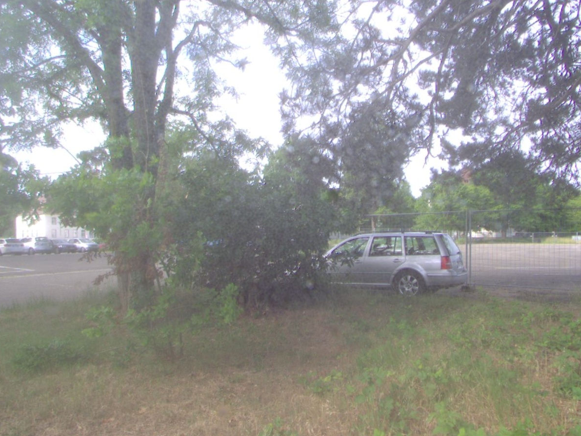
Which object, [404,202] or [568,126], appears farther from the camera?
[568,126]

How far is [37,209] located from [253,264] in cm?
365

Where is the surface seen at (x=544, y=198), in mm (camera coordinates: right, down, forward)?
(5796, -409, 10891)

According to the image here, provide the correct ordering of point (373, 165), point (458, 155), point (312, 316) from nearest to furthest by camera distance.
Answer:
point (312, 316)
point (373, 165)
point (458, 155)

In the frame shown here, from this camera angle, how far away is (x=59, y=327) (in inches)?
267

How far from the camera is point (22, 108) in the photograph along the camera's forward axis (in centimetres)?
427

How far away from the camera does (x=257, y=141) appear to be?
36.9ft

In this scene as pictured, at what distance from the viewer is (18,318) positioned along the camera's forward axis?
744 centimetres

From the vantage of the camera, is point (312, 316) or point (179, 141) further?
point (179, 141)

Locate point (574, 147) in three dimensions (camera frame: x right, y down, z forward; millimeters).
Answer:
(6049, -1432, 10188)

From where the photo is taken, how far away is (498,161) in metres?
12.8

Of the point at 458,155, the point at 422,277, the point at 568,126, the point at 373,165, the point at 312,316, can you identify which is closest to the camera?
the point at 312,316

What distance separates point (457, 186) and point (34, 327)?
1038cm

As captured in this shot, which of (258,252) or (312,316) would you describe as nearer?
(312,316)

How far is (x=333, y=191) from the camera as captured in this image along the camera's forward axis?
9.26 meters

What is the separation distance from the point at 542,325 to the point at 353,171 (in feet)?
13.0

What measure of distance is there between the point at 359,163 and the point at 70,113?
4.35 metres

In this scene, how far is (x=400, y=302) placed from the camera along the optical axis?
906cm

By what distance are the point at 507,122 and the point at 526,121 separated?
71 centimetres

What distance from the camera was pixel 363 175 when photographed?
918 cm

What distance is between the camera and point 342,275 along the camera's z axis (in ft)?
29.9

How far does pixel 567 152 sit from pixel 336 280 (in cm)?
606

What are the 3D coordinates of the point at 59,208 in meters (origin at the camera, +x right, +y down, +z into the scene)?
(-2.13, -0.08, 4.46)
